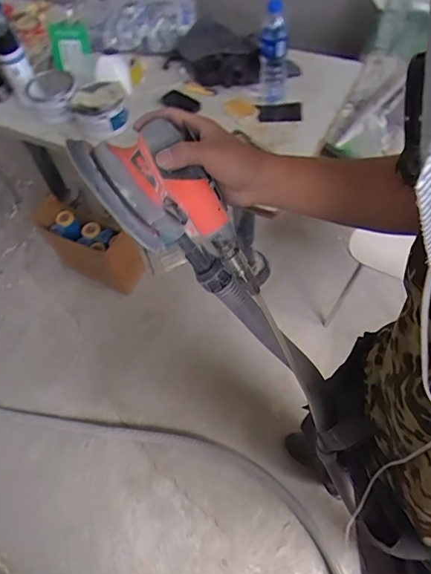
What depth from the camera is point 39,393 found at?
1.495 meters

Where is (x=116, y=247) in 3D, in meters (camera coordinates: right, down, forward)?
(-0.347, -0.137, 1.555)

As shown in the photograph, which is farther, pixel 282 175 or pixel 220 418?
pixel 220 418

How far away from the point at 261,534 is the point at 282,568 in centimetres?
9.7

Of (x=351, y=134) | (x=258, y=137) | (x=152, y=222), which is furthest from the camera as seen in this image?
(x=351, y=134)

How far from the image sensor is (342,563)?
3.823 feet

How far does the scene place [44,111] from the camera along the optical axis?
1194 millimetres

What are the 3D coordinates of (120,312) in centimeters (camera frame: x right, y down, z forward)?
(-35.3, 9.4, 163.5)

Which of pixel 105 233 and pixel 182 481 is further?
pixel 105 233

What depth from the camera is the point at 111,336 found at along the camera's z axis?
1592 mm

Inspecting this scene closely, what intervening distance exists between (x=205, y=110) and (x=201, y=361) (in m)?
0.806

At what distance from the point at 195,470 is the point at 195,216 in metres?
1.060

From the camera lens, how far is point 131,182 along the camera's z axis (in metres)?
0.454

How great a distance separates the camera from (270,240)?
1709 millimetres

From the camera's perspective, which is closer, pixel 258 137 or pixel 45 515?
pixel 258 137

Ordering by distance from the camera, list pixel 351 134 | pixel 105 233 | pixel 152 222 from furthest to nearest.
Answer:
pixel 351 134, pixel 105 233, pixel 152 222

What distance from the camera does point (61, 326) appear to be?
1.578 meters

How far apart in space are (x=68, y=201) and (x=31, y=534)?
4.087ft

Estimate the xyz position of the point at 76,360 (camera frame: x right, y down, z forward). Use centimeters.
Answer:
(-48.8, 25.8, 154.2)

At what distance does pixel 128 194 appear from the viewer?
441 mm

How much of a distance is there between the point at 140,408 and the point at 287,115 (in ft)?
3.240

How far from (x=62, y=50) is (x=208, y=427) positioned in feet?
3.930

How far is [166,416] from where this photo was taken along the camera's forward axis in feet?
4.698
